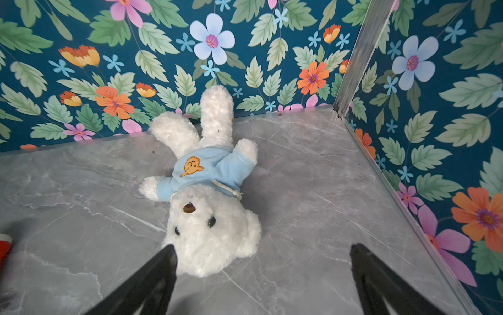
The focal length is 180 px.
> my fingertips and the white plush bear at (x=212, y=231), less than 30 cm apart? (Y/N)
Y
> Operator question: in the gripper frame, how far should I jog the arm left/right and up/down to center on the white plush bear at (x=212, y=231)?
left by 6.4 cm, then down by 10.3 cm
